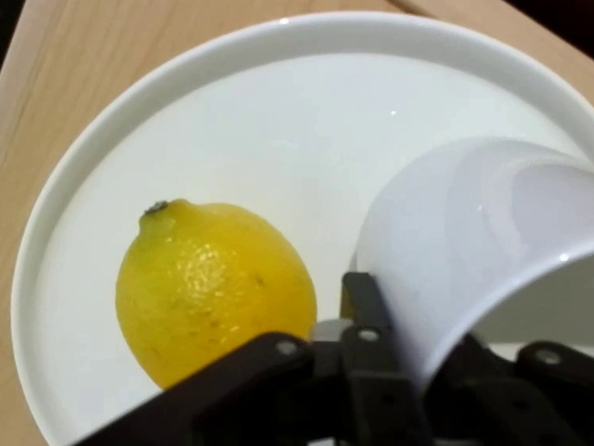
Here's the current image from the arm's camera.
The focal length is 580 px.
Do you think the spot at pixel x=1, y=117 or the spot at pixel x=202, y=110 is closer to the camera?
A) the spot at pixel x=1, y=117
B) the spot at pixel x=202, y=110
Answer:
B
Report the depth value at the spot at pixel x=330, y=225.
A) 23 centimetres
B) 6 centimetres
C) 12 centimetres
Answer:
A
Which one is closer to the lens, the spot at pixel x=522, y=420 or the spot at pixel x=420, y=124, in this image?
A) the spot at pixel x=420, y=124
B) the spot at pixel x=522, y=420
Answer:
B
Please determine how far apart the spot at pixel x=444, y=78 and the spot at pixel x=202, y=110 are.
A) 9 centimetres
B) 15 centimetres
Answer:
A
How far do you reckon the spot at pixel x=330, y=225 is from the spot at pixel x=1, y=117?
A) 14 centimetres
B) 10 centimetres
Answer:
A
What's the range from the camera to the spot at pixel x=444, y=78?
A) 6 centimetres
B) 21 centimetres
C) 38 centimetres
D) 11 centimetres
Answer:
B
